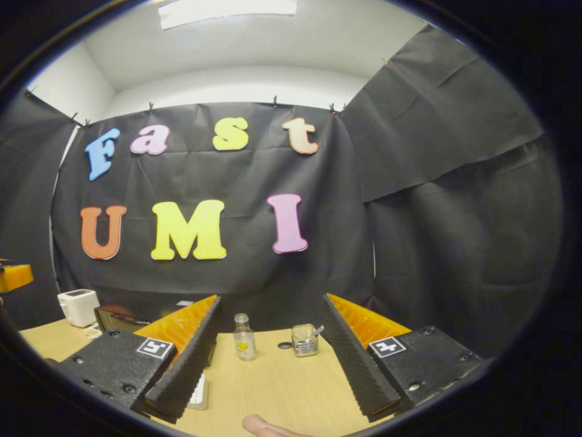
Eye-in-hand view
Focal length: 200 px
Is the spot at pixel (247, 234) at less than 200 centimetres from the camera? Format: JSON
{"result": true}
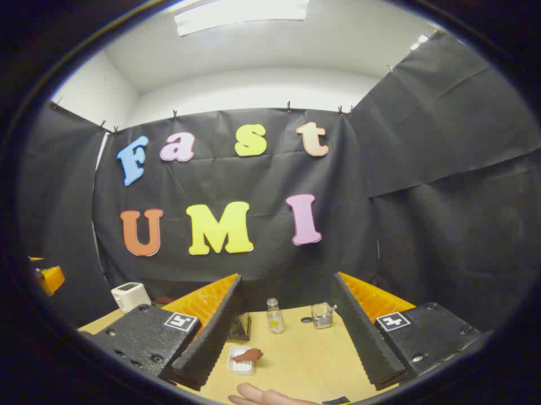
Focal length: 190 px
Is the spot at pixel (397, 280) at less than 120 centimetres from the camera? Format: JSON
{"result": true}
